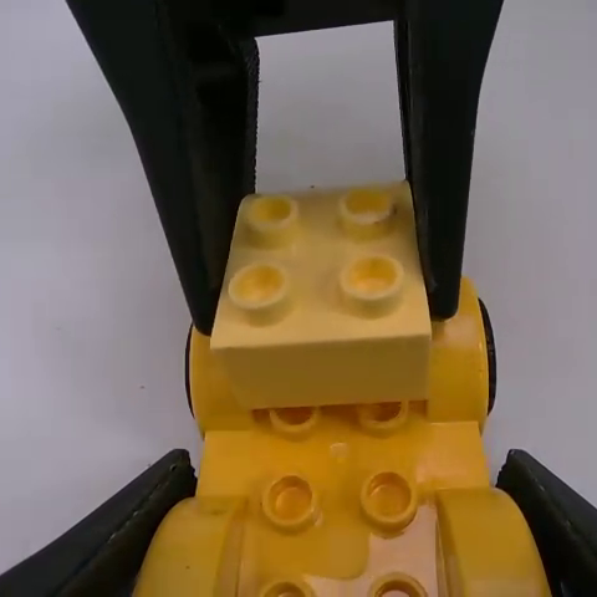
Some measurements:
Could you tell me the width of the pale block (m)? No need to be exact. 0.03
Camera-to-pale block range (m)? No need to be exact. 0.08
